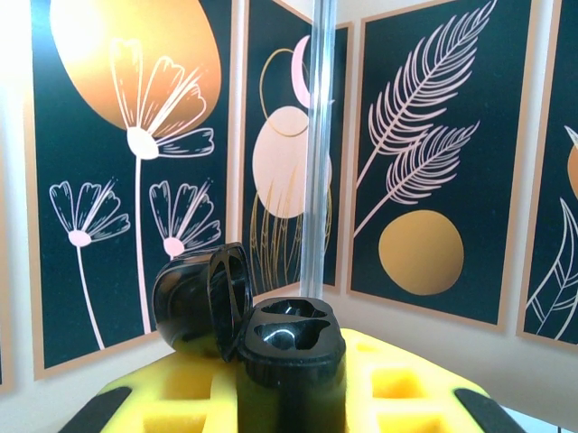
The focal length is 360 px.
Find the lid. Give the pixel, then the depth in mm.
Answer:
(203, 302), 67 mm

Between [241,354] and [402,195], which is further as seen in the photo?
[402,195]

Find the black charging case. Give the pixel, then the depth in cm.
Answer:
(289, 361), 6.1 cm

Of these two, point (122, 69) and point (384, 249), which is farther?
point (384, 249)

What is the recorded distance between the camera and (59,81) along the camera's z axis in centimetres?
43.4

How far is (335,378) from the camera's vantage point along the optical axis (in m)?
0.063

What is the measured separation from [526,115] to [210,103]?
55.0cm

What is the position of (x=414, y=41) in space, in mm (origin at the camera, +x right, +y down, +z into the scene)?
(261, -363, 723)

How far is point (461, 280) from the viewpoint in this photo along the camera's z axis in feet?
2.299

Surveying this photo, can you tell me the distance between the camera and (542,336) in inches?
24.47

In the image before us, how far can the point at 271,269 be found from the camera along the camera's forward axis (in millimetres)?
797

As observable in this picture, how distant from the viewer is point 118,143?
1.643ft

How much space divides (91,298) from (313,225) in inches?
20.58

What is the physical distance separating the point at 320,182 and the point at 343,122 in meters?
0.151

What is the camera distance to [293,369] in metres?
0.061

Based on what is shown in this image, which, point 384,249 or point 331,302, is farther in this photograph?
point 331,302

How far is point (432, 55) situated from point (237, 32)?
0.382 m

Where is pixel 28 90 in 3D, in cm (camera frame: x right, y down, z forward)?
(-30.1, -14.9, 41.1)

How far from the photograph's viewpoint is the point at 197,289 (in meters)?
0.069
